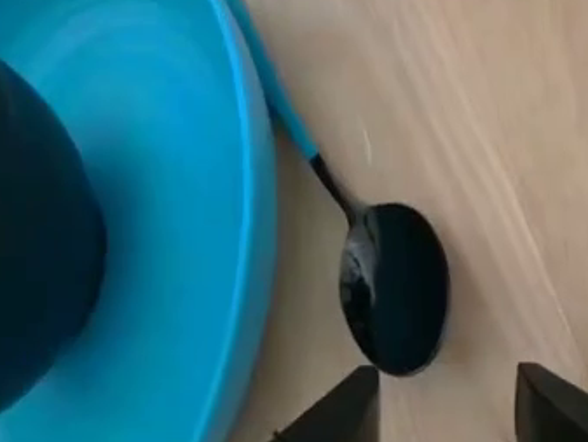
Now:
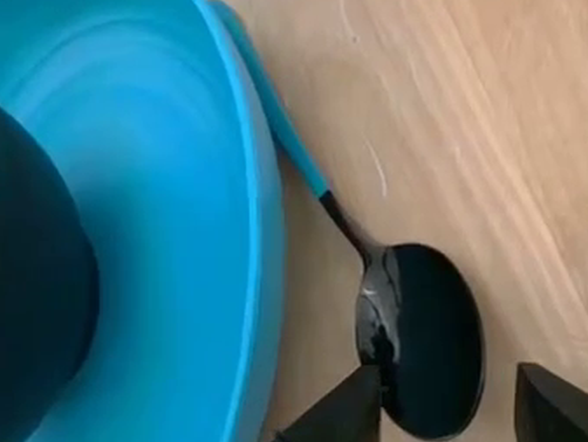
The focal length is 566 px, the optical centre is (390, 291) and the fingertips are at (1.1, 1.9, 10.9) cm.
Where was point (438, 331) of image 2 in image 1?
[409, 279]
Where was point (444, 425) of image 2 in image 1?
[412, 359]
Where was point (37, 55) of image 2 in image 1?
[50, 23]
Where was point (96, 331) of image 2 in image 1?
[102, 285]
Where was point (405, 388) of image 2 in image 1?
[379, 332]
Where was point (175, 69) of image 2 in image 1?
[179, 40]
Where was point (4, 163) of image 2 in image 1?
[20, 128]
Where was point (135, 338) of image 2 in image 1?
[137, 293]
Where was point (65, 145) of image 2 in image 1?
[75, 110]
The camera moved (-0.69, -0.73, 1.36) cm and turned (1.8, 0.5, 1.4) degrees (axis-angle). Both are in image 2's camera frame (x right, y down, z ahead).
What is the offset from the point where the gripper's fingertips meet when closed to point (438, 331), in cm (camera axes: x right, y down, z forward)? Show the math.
In image 1: (409, 279)
Lens distortion: small
Without the rotation = (409, 279) rotated by (-1.8, -0.5, -1.4) degrees = (404, 296)
Disparity in y = 296 - 331 = -35 px
Pixels from centre = 296 - 291 = 5 px
Depth = (focal length * move down - pixels from centre * move ahead) / disparity = (566 * (-0.73) - 5 * 1.36) / (-35) = (-413.18 - 6.8) / (-35) = -419.98 / (-35) = 12.0 cm
Right of the camera = (x - centre x) * depth / focal length = (438 - 390) * 12.0 / 566 = 1.0 cm
Down from the camera = (y - centre y) * depth / focal length = (331 - 291) * 12.0 / 566 = 0.8 cm
From the fingertips = (right, down, depth) - fingertips = (1.0, 0.8, 12.0) - (1.1, 1.9, 10.9) = (-0.1, -1.1, 1.1) cm
Would the fingertips close on that exact spot? maybe
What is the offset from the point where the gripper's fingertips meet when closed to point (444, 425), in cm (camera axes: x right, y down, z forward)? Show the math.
In image 1: (412, 359)
Lens distortion: small
Without the rotation = (412, 359) rotated by (-1.8, -0.5, -1.4) degrees = (409, 377)
Disparity in y = 377 - 425 = -48 px
Pixels from centre = 377 - 291 = 86 px
Depth = (focal length * move down - pixels from centre * move ahead) / disparity = (566 * (-0.73) - 86 * 1.36) / (-48) = (-413.18 - 116.96) / (-48) = -530.14 / (-48) = 11.0 cm
Right of the camera = (x - centre x) * depth / focal length = (444 - 390) * 11.0 / 566 = 1.0 cm
Down from the camera = (y - centre y) * depth / focal length = (425 - 291) * 11.0 / 566 = 2.6 cm
From the fingertips = (right, down, depth) - fingertips = (1.0, 2.6, 11.0) - (1.1, 1.9, 10.9) = (-0.1, 0.7, 0.1) cm
Would the fingertips close on that exact spot? yes
